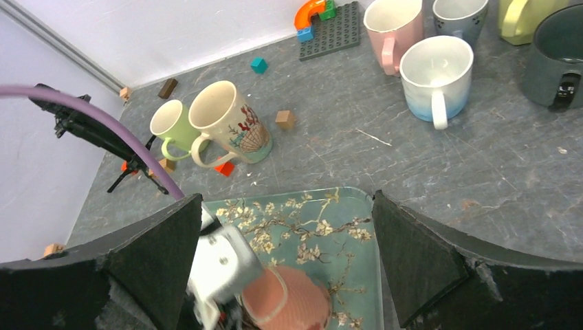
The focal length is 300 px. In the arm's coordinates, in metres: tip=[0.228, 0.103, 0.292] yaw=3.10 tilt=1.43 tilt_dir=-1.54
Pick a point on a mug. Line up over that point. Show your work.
Mug: at (293, 298)
Spot straight below the gripper: (386, 283)
Error right in the image ≈ -0.075 m
Error up in the image ≈ -0.026 m
Image right, in the arm's axes = (cos(yaw), sin(yaw)) = (cos(3.10), sin(3.10)) = (-0.999, 0.042)
Image up, in the arm's axes = (-sin(yaw), cos(yaw)) = (-0.042, -0.999)
Move = error right * image right + error up * image up = -0.075 * (-0.999, 0.042) + (-0.026) * (-0.042, -0.999) = (0.076, 0.023) m
Goal = tip + move = (0.228, 0.103) + (0.076, 0.023) = (0.304, 0.126) m
Distance to move = sqrt(0.076^2 + 0.023^2) = 0.079 m
Already lined up (within 0.02 m)? 0.079 >= 0.02, so no
